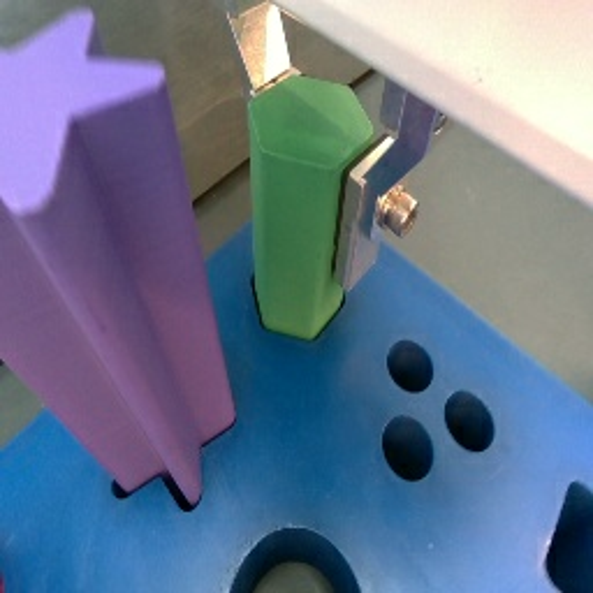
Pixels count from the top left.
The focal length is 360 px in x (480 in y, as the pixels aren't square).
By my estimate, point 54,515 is 4.8 inches from the camera.
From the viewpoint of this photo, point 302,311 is 6.1 inches away.
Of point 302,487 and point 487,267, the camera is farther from point 487,267.
